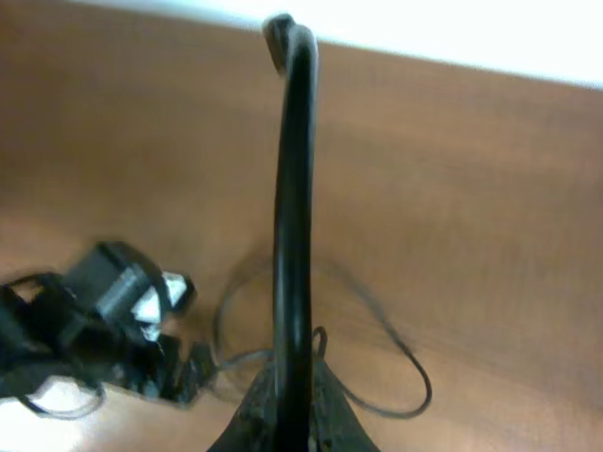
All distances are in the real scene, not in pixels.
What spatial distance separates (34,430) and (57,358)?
0.335m

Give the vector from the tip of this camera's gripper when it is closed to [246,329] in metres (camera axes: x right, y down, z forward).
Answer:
(-0.070, 0.099, 0.429)

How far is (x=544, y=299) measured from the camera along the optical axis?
482 millimetres

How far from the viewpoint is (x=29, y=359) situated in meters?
0.268

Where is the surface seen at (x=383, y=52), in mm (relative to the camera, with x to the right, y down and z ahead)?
(128, -270, 631)

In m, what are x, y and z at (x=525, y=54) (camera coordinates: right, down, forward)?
(0.305, -0.233, 0.550)

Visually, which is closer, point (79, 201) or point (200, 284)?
point (200, 284)

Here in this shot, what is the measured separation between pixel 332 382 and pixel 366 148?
1.743 ft

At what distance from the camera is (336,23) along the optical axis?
61.3cm

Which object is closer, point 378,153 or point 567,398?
point 567,398

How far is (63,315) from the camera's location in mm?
308

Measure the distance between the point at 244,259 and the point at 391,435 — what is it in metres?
0.279

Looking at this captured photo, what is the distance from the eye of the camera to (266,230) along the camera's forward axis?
56.4cm

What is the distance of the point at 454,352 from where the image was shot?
0.479 meters

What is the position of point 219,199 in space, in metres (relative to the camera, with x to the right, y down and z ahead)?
(-0.119, -0.039, 0.591)

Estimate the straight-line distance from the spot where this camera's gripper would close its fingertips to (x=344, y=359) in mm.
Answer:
422

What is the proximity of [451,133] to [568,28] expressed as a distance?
7.02 inches

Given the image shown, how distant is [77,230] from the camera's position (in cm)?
61.0

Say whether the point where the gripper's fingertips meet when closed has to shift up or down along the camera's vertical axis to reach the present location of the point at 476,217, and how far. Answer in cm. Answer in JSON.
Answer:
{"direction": "up", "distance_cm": 4.5}

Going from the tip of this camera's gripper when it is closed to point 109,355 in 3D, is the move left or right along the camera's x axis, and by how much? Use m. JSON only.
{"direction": "left", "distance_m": 0.165}

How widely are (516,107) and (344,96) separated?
243 millimetres

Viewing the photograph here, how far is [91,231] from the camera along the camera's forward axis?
1.989 feet

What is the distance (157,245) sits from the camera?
0.581m

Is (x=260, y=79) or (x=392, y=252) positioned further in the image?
(x=260, y=79)

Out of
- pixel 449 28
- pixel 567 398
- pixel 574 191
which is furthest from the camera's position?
pixel 449 28

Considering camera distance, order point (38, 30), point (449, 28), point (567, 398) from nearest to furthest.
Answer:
point (567, 398) → point (449, 28) → point (38, 30)

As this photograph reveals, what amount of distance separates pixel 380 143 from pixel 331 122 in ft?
0.265
